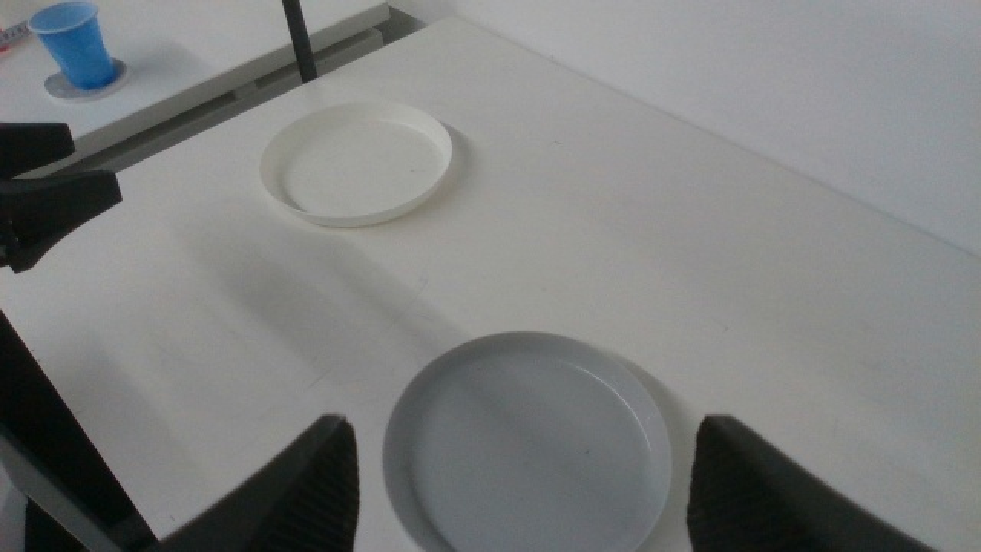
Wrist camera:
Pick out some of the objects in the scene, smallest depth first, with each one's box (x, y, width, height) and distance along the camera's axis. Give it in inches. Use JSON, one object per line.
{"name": "white plate", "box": [383, 333, 288, 219], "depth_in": 18.2}
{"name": "white plate", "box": [261, 103, 191, 124], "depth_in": 26.8}
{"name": "blue plastic cup", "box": [28, 2, 88, 88], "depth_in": 28.7}
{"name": "gray plate", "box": [44, 58, 86, 45], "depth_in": 31.2}

